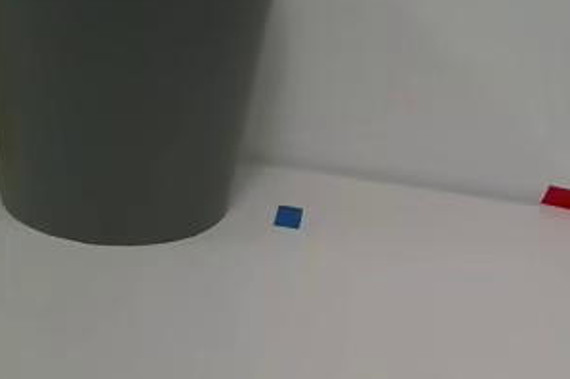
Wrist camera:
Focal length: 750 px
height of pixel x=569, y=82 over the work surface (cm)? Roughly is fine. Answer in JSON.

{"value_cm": 11}

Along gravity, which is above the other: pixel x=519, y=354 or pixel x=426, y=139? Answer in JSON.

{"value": "pixel x=426, y=139"}

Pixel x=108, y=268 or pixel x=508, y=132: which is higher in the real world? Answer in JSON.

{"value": "pixel x=508, y=132"}

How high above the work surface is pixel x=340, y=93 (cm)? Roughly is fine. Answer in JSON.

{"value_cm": 7}

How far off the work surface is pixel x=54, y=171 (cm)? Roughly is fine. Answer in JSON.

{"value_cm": 5}

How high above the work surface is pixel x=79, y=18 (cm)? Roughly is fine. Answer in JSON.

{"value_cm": 14}

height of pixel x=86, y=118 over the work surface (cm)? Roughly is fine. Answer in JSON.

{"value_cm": 8}

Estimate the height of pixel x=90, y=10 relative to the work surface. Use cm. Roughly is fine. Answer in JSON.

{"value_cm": 15}

